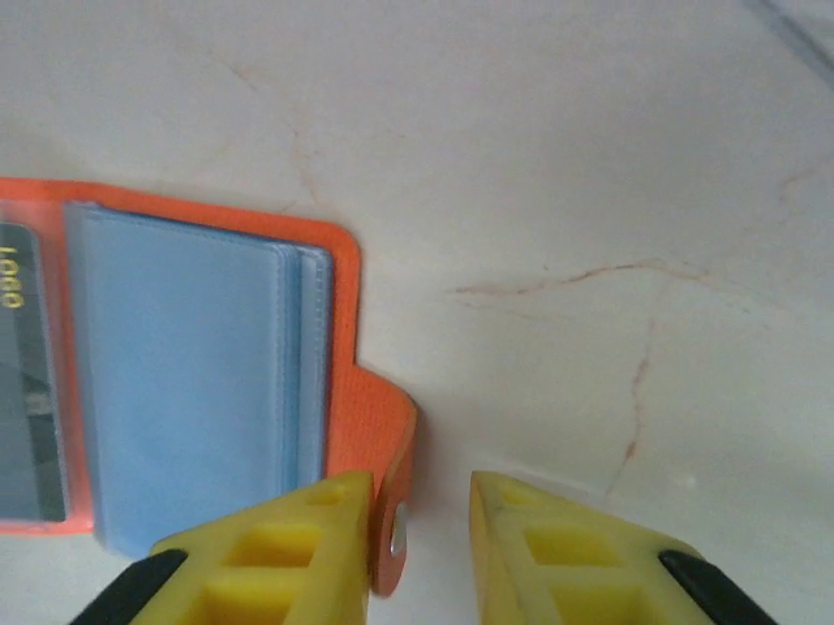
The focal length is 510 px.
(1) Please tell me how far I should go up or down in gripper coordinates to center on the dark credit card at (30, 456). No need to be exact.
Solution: Move the gripper 1 inch down.
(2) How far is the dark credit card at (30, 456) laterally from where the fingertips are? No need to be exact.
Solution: Close to 4 inches left.
